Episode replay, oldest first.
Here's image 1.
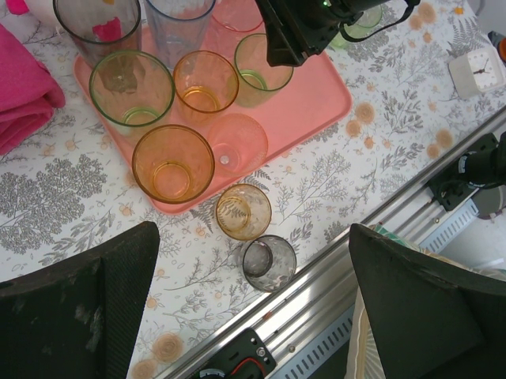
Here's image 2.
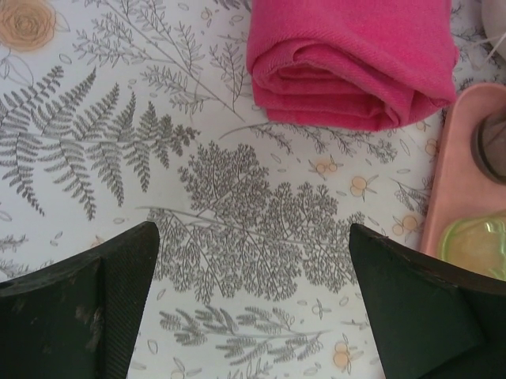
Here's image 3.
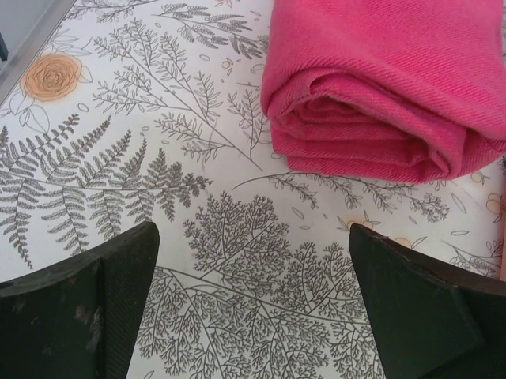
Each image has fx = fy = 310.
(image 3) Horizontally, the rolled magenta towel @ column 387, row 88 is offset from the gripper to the right.
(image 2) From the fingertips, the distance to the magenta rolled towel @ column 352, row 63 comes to 9.7 cm.
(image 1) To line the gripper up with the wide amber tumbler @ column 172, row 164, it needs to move 11.6 cm left.
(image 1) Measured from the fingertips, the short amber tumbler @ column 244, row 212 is 32.4 cm away.
